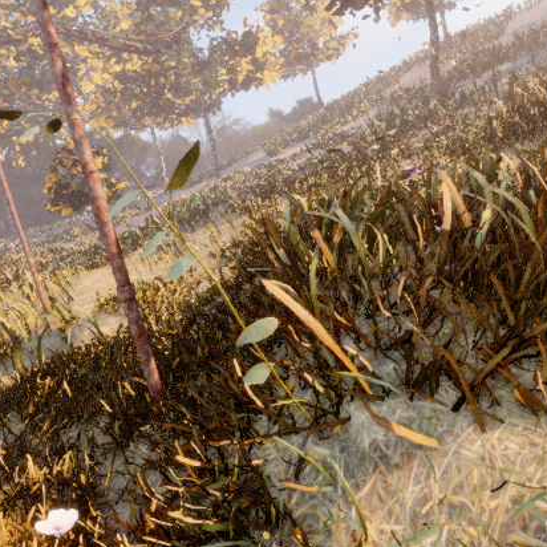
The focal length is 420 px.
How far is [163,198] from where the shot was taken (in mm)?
51881

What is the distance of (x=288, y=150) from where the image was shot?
4216cm

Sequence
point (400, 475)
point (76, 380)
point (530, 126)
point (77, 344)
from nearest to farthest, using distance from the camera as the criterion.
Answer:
point (400, 475)
point (76, 380)
point (77, 344)
point (530, 126)

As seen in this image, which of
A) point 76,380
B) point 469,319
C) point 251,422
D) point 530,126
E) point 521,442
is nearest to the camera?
point 521,442

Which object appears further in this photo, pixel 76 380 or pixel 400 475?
pixel 76 380

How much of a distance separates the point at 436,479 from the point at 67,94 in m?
4.53

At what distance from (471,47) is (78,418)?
44.2 metres

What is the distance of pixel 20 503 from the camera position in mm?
4251

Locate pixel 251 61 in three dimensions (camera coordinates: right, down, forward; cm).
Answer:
(-222, -1885, 3790)

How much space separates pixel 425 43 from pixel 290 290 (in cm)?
2364

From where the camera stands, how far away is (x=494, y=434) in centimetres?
226

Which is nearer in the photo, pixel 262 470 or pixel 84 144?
pixel 262 470

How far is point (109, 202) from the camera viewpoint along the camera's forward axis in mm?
29860

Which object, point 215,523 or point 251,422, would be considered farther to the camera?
point 251,422

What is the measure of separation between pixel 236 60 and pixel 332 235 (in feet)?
126

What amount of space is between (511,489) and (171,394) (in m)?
3.54

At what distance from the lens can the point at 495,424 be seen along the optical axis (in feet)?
7.59

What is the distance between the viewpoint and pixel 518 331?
3082mm

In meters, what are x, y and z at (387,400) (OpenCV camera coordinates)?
(0.66, 0.77, 2.68)

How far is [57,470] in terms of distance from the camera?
14.2 ft

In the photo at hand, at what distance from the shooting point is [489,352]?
244 cm

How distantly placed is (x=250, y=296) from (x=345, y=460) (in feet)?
11.7

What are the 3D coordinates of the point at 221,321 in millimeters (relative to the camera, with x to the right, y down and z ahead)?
(-722, 634, 5514)
